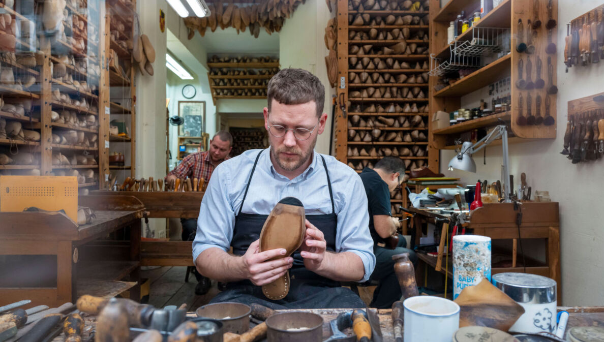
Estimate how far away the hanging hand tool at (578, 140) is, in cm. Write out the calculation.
Opposite edges: (579, 122), (575, 163)
True size across the view: about 25.9 cm
Size in the image = sqrt((579 - 575)^2 + (163 - 122)^2) = 41 px
Focal length: about 380 px
Distance = focal length * true size / size in the image = 380 * 25.9 / 41 = 240.0 cm
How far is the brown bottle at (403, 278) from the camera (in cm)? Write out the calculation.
Opposite edges: (400, 253), (411, 296)
True size across the view: about 11.3 cm
Size in the image = sqrt((411 - 400)^2 + (296 - 253)^2) = 44 px
Distance = focal length * true size / size in the image = 380 * 11.3 / 44 = 97.6 cm
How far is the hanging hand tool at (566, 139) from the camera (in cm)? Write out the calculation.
Opposite edges: (571, 121), (564, 155)
True size across the view: about 23.2 cm
Size in the image = sqrt((571 - 564)^2 + (155 - 121)^2) = 35 px
Distance = focal length * true size / size in the image = 380 * 23.2 / 35 = 251.9 cm
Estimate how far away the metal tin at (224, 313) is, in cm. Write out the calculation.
Opposite edges: (196, 314), (250, 318)
True size across the view: about 12.7 cm
Size in the image = sqrt((250 - 196)^2 + (318 - 314)^2) = 54 px
Distance = focal length * true size / size in the image = 380 * 12.7 / 54 = 89.4 cm
